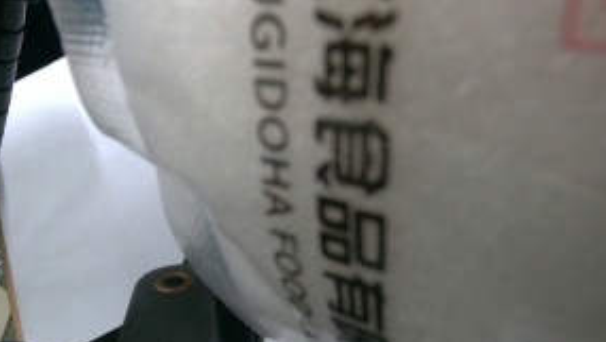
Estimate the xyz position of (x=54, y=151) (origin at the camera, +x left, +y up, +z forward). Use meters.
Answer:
(0.170, 0.013, 0.314)

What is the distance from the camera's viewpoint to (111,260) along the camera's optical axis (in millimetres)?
242

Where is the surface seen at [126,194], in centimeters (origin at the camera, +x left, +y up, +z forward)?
(10.4, -1.4, 27.0)

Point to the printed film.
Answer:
(490,143)

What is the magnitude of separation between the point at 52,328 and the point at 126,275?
0.140 ft

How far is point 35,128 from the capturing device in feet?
1.105

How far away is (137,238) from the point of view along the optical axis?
0.246 metres

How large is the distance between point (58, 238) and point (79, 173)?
0.162 feet

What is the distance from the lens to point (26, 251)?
26.1 centimetres

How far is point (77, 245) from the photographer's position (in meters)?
0.254

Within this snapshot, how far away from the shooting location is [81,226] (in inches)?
10.35

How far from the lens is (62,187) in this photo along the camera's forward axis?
0.945 feet

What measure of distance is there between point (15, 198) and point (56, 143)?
0.154 ft

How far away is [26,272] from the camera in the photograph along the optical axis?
251 millimetres
